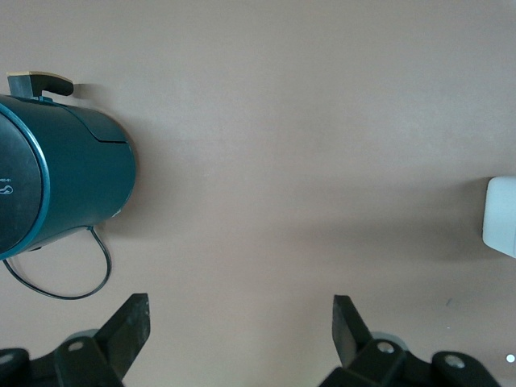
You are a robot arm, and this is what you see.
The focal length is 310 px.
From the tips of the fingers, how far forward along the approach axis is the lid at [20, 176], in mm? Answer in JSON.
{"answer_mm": 211}
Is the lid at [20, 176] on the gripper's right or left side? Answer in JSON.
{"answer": "left"}
